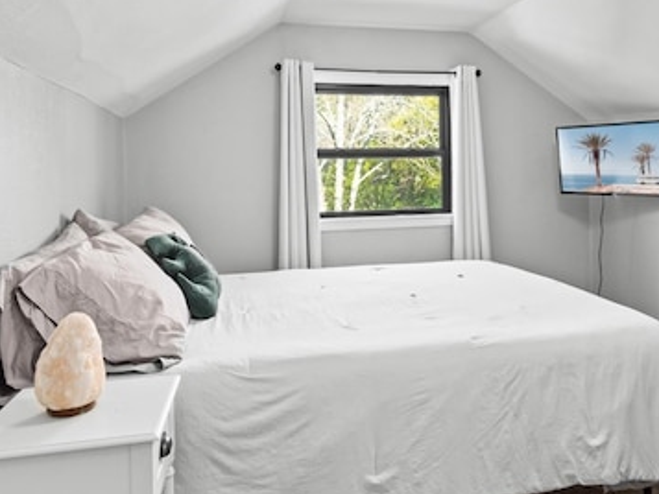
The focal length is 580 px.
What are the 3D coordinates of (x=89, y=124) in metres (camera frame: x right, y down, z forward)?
(-1.13, -0.60, 2.86)

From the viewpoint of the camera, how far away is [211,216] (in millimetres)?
3887

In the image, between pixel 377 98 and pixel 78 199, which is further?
pixel 377 98

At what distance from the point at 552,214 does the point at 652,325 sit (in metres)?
2.38

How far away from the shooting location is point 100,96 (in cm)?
289

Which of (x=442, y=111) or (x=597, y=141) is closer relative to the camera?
(x=597, y=141)

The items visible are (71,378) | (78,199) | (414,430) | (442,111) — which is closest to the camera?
(71,378)

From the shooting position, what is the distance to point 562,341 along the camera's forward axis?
6.22ft

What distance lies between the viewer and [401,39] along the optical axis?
3.93 metres

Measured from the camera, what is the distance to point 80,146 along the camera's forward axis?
8.83ft

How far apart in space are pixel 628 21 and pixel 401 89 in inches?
65.4

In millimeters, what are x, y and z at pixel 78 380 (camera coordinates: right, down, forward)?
(-540, 286, 1374)

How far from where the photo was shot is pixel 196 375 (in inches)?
68.9

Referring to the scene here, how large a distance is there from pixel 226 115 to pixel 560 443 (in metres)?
2.86

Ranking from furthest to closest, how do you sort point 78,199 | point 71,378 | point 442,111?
point 442,111 → point 78,199 → point 71,378

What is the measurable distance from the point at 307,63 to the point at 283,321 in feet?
7.02

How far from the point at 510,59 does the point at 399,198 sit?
131cm

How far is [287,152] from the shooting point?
12.4 feet

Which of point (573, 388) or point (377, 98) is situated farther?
point (377, 98)

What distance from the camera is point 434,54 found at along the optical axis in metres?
3.98

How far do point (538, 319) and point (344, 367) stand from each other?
0.78 m

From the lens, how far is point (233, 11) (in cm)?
286

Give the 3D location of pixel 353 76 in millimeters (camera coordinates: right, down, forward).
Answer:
(175, -1188, 3916)
